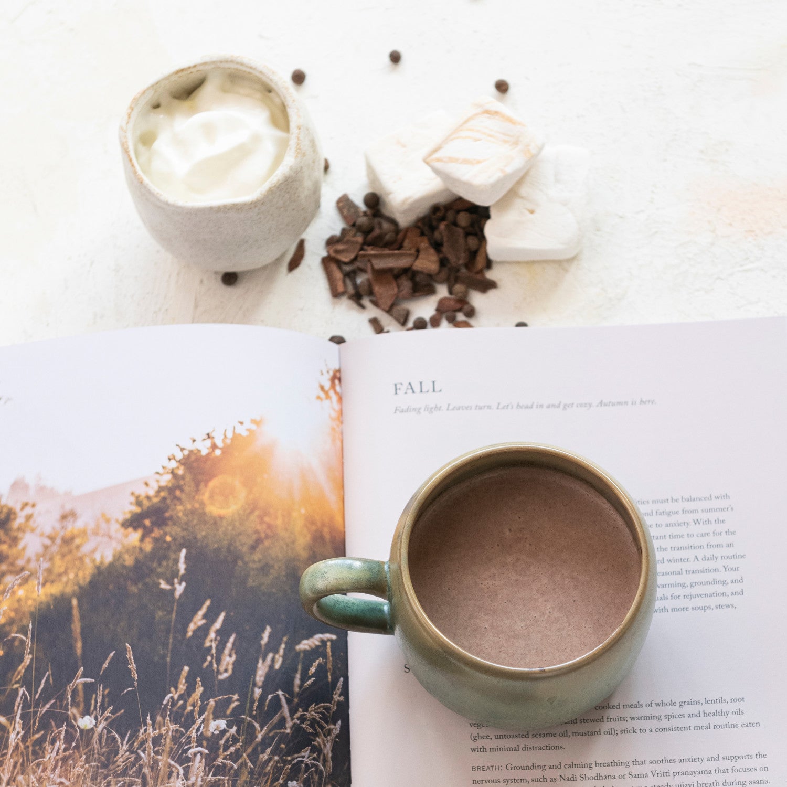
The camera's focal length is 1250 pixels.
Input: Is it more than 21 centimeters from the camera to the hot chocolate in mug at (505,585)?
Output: Yes
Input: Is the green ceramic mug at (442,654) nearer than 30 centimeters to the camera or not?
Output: No
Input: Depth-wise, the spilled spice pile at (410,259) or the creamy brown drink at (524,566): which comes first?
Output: The creamy brown drink
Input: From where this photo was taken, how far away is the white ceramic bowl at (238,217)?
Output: 46.5 centimeters
